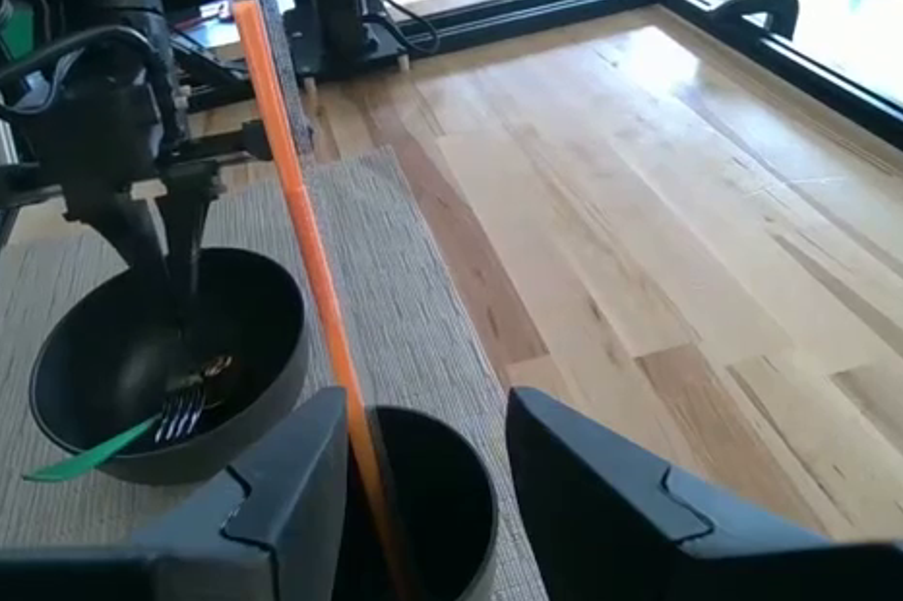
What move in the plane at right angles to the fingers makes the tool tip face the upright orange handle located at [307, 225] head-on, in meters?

left: 0.032 m, then up: 0.012 m

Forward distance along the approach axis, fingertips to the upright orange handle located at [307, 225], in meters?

0.089 m

